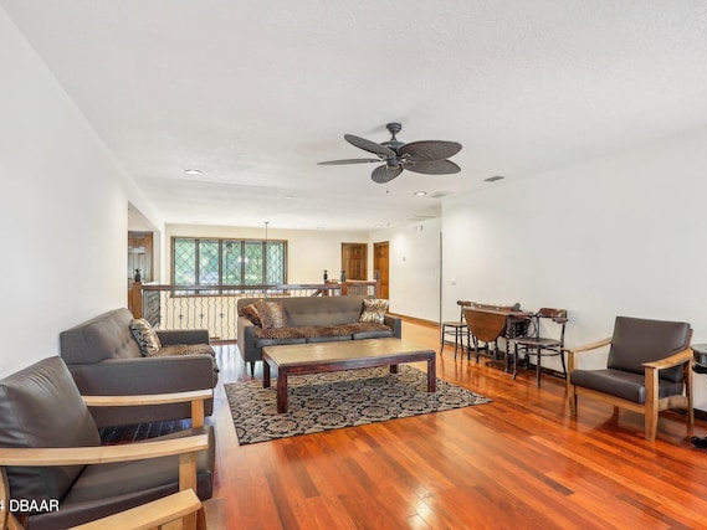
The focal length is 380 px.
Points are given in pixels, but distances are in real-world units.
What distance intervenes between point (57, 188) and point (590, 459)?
374 centimetres

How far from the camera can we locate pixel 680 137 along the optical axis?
329 centimetres

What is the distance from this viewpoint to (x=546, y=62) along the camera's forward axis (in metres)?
2.14

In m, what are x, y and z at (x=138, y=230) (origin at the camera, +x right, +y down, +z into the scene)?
(-3.30, -0.53, 5.91)

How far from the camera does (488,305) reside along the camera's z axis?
201 inches

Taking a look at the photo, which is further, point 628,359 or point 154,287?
point 154,287

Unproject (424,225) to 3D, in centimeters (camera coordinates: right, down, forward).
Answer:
(161, -90, 868)

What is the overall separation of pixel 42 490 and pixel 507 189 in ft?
17.0

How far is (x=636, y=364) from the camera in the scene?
10.5ft

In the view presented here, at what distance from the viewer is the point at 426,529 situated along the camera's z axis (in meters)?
1.79

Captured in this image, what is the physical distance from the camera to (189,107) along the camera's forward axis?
2.75 m

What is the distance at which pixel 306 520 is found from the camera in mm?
1859

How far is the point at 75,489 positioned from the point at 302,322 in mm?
3667

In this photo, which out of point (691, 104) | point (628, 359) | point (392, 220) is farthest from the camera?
point (392, 220)

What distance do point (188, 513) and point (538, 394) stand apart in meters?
3.58

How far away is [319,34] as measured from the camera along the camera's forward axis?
189 centimetres

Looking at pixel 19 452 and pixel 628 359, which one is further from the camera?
pixel 628 359

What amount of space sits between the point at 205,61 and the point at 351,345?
9.27ft

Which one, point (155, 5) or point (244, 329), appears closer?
point (155, 5)

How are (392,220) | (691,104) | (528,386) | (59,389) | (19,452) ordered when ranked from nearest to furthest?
(19,452) < (59,389) < (691,104) < (528,386) < (392,220)

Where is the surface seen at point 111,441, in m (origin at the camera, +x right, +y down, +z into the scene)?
(-1.71, 1.24, 2.72)

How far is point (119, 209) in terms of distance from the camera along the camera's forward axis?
4052 millimetres

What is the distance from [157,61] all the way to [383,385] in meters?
3.36
